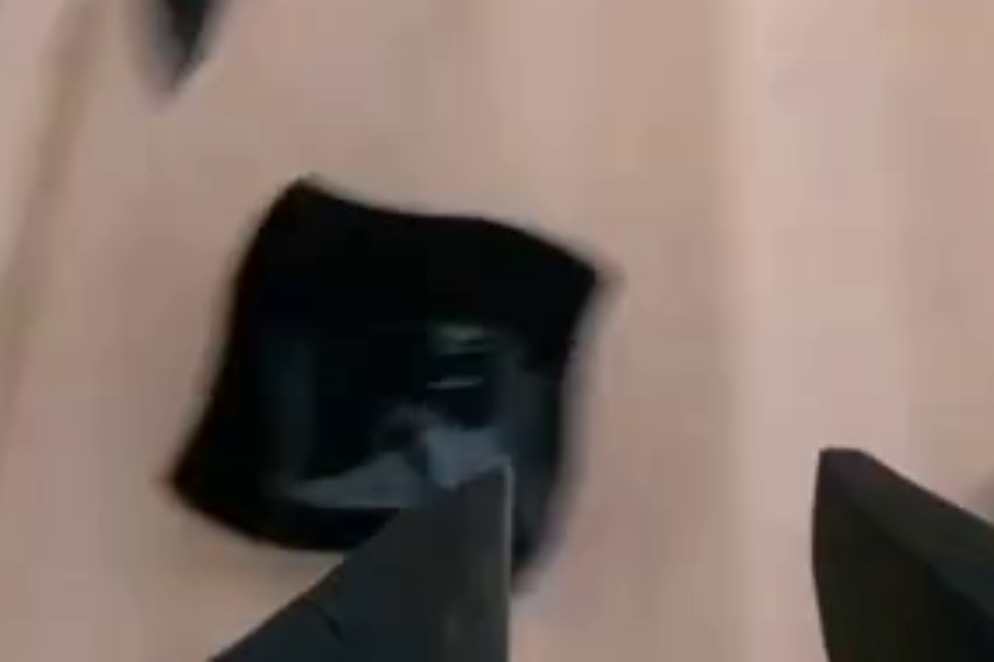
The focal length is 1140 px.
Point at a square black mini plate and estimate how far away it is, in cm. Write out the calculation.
Position in the image: (372, 369)
Edge pixels: (220, 350), (563, 419)
Span in the image = sqrt((563 - 220)**2 + (419 - 350)**2) = 350 px
Physical span ~ 9.0 cm
Distance from the camera = focal length * physical span / span in the image = 1140 * 9.0 / 350 = 29.3 cm
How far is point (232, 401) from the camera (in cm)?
28.8
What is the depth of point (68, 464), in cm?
28.4
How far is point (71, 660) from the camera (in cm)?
26.7
